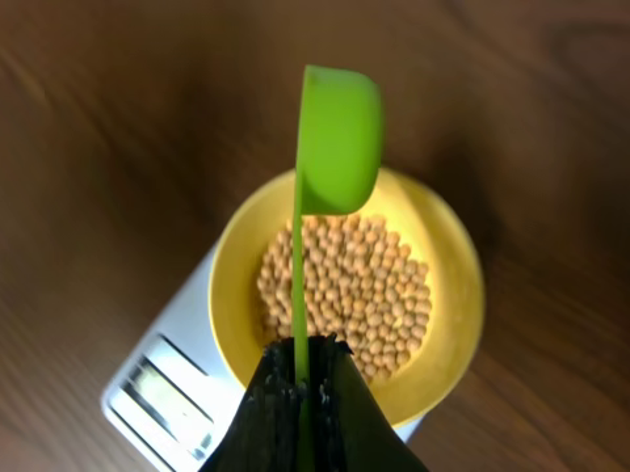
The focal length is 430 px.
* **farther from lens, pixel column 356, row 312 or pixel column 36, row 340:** Pixel column 36, row 340.
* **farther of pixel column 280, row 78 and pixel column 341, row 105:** Pixel column 280, row 78.
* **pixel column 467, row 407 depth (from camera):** 24.9 cm.
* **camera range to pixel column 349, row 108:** 12.1 cm.
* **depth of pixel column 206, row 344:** 24.8 cm.
